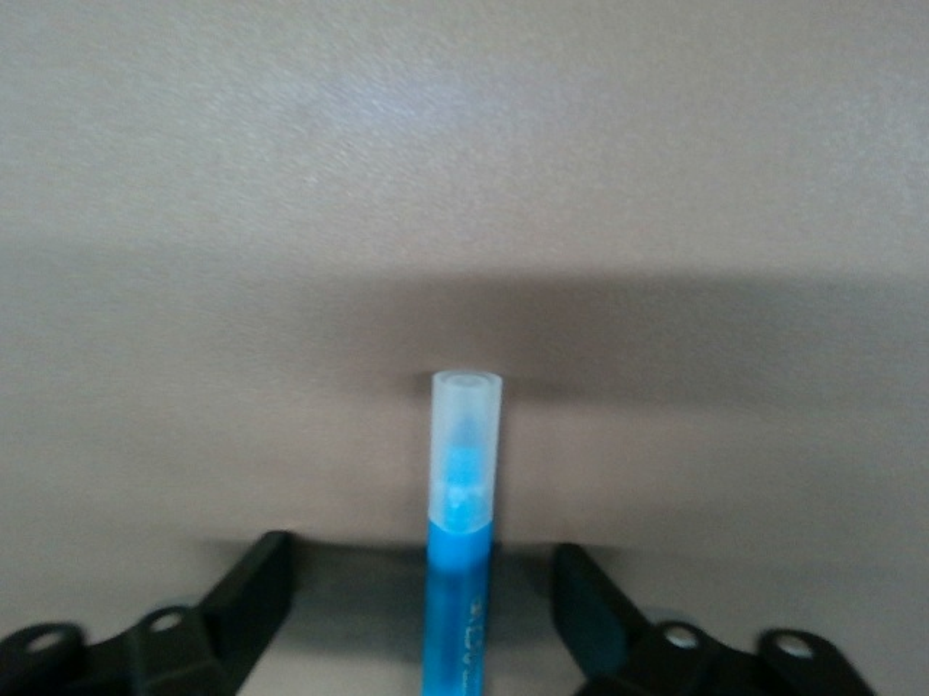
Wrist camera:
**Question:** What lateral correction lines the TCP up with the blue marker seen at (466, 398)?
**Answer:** 1.0 centimeters to the right

